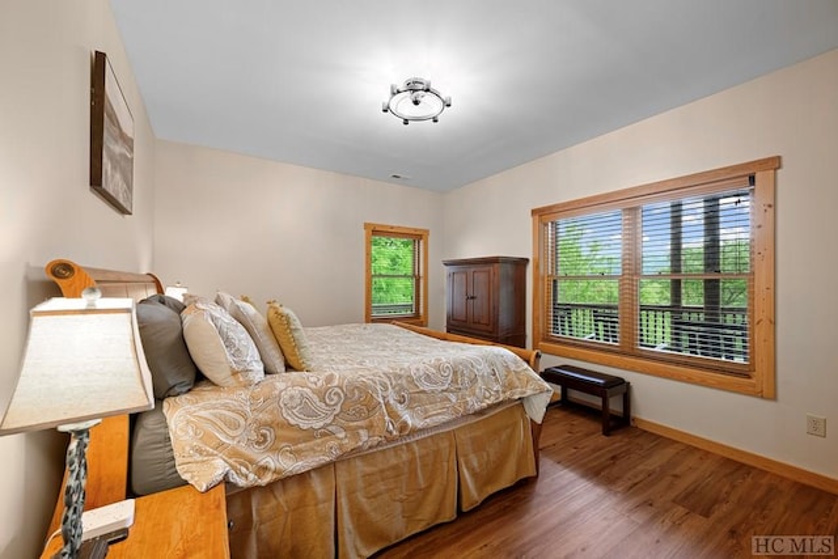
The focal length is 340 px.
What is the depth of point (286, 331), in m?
1.811
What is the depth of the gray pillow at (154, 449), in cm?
120.5
